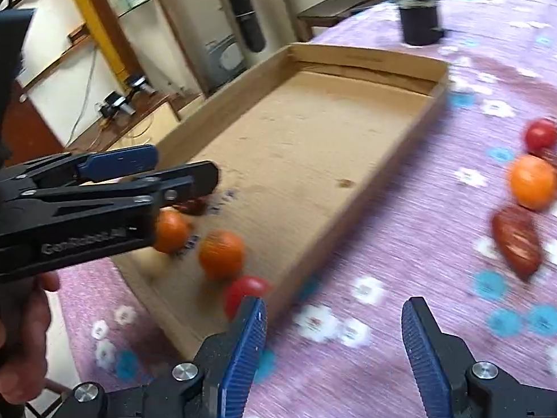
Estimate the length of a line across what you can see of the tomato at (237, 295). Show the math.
Actual size ≈ 2.8 cm
Opposite edges: (223, 307), (261, 278)
Apparent size = √((261 - 223)² + (307 - 278)²) = 48 px
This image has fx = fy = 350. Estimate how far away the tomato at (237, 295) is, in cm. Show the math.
Depth = focal length × actual size / apparent size = 350 × 2.8 / 48 = 20.4 cm
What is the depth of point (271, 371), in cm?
18.4
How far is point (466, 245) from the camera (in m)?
0.209
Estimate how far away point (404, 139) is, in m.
0.240
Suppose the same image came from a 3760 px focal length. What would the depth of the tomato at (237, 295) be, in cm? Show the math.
Depth = focal length × actual size / apparent size = 3760 × 2.8 / 48 = 219.3 cm
